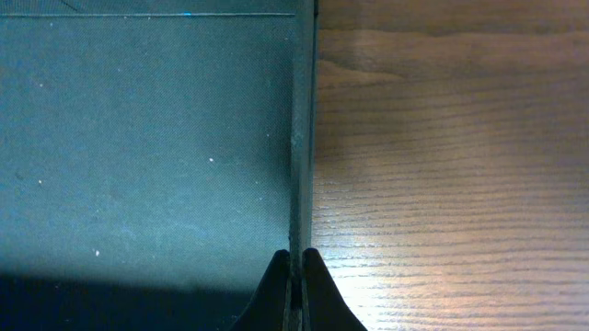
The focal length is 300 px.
* **the box seen at (166, 147) depth value:** 155 mm
* **real distance the box seen at (166, 147) to point (456, 154):** 146 mm
* **point (374, 173) depth value:** 149 mm
* **point (276, 275) camera range:** 78 mm
* **distance camera to point (390, 158):** 148 mm
